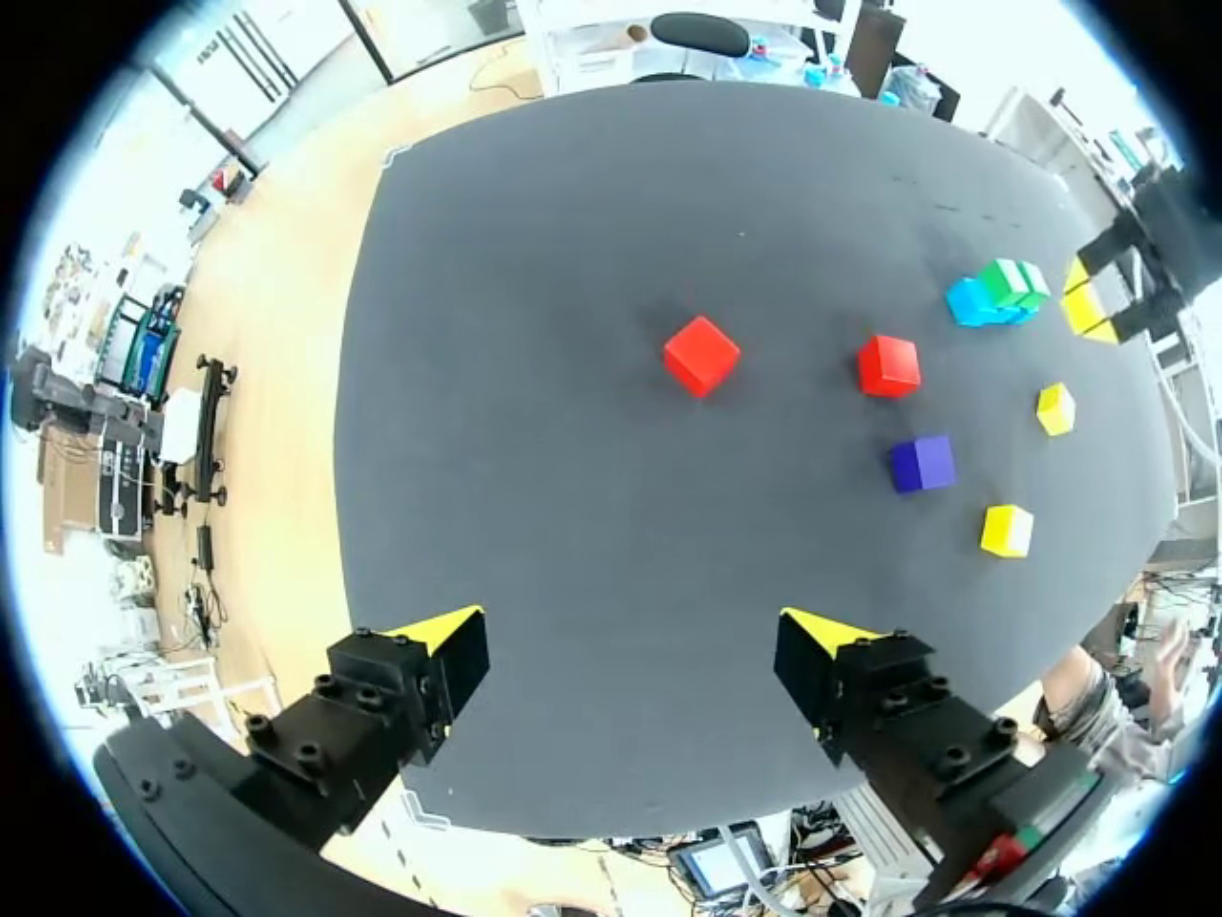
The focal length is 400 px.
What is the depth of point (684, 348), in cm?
21.0
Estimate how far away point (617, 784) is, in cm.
20.2
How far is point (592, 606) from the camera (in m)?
0.22
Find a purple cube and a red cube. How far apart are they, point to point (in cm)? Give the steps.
Purple cube: pixel (923, 463), depth ≈ 18.9 cm
Red cube: pixel (697, 354), depth ≈ 20.9 cm
Gap across the image ≈ 14.6 cm
Depth gap = 20.9 − 18.9 = 2.0 cm
Distance = √(gap across the image² + depth gap²) = √(14.6² + 2.0²) = 14.7 cm
